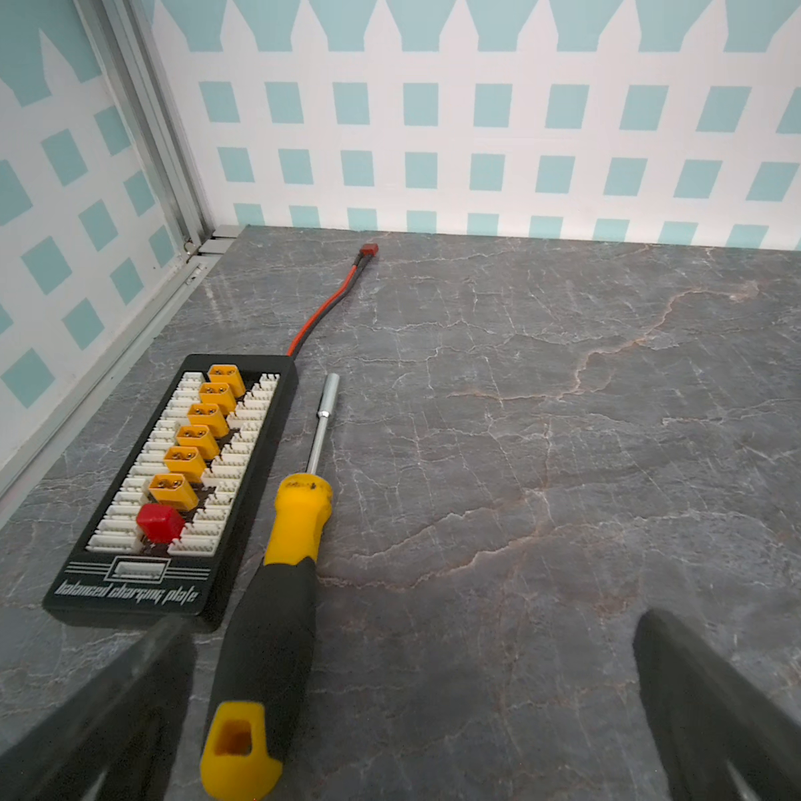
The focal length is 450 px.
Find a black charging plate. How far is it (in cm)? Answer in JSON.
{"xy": [181, 484], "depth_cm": 20.3}
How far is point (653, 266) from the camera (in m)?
0.36
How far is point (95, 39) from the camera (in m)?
0.35
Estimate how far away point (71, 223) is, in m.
0.35
